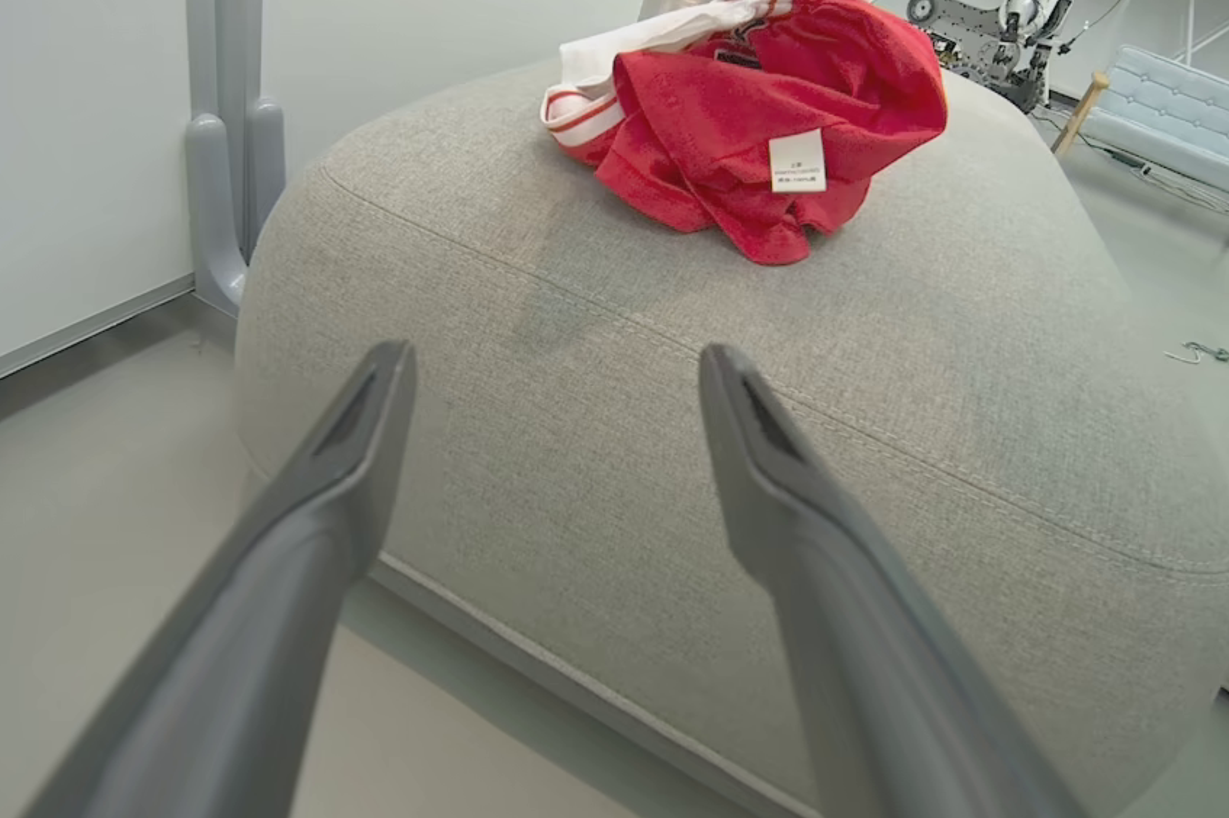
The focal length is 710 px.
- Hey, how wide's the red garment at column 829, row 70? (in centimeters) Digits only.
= 15.3
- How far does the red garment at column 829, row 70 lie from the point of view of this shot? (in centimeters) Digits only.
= 36.6
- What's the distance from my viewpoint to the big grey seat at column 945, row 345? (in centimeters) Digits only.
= 33.6
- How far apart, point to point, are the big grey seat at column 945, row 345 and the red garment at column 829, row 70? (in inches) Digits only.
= 6.0
